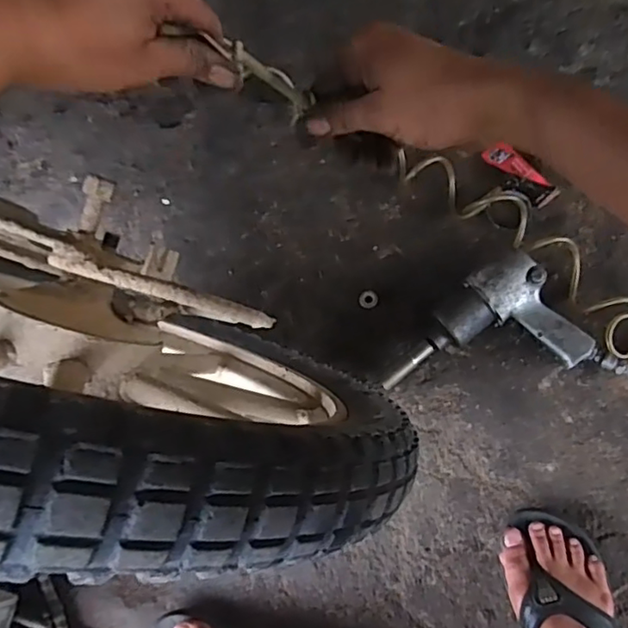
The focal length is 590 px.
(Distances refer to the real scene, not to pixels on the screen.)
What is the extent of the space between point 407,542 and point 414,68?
53.0 cm

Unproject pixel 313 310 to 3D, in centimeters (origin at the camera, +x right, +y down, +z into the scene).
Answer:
(0.7, -0.1, 82.7)

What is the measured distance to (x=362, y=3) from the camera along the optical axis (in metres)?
1.039

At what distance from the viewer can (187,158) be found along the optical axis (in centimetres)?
99.4

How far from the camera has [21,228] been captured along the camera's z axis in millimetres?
498

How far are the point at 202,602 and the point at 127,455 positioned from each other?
0.529m

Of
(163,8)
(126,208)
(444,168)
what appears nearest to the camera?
(163,8)

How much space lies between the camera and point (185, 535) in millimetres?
284

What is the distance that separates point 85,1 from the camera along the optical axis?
344mm

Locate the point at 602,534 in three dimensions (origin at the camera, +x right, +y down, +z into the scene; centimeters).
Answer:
(34.0, 26.3, 62.4)

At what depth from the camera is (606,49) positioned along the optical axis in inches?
35.79

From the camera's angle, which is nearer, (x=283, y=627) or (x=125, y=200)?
(x=283, y=627)

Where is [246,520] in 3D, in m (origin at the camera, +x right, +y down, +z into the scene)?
(-0.030, 0.103, 0.298)

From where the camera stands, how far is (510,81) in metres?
0.342

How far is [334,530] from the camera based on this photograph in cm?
34.2

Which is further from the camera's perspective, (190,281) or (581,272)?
(190,281)

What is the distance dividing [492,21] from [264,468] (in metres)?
0.941

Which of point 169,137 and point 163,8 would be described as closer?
point 163,8

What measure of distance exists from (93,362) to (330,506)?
23.6 cm

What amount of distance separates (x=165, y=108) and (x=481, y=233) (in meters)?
0.548

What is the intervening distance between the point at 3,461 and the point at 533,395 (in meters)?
0.604

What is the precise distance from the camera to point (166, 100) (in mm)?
1048

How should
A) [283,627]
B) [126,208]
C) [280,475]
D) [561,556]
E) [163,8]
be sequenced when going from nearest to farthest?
[280,475], [163,8], [561,556], [283,627], [126,208]
